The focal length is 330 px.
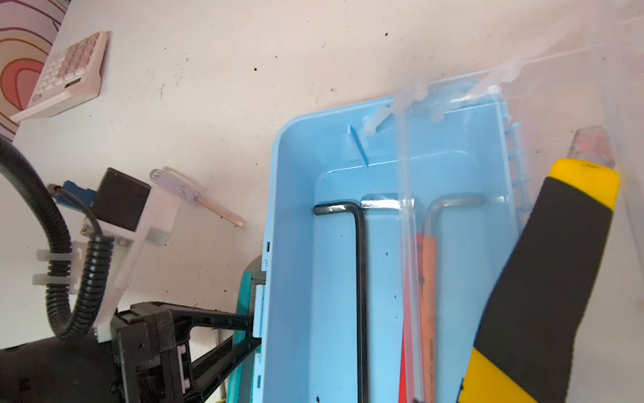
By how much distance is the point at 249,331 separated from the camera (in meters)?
0.24

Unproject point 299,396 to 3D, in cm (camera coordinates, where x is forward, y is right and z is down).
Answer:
(22.8, -1.7, 13.5)

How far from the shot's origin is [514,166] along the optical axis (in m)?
0.19

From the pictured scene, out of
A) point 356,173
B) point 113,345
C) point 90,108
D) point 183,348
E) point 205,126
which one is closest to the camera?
point 113,345

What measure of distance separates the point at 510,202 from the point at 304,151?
15.5 cm

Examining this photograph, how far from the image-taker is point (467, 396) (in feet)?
0.45

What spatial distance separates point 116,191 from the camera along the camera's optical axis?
7.68 inches

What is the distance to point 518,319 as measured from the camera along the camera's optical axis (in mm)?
140

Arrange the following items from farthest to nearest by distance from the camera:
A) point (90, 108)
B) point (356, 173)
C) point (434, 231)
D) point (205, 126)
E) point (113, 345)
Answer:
1. point (90, 108)
2. point (205, 126)
3. point (356, 173)
4. point (434, 231)
5. point (113, 345)

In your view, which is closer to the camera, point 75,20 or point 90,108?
point 90,108

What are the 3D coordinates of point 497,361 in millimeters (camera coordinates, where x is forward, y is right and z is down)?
(137, 77, 66)

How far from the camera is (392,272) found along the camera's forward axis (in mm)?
255

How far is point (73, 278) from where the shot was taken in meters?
0.17

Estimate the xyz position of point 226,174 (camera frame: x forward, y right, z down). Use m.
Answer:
(0.356, -0.103, -0.026)

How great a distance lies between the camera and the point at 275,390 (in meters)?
0.20

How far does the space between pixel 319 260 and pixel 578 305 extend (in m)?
0.18

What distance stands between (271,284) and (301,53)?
261mm

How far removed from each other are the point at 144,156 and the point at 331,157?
0.26 metres

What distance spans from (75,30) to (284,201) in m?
0.59

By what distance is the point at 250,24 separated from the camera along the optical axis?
42.5 cm

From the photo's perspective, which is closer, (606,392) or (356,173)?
(606,392)

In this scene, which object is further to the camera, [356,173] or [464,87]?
[356,173]

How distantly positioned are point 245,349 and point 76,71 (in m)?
0.48
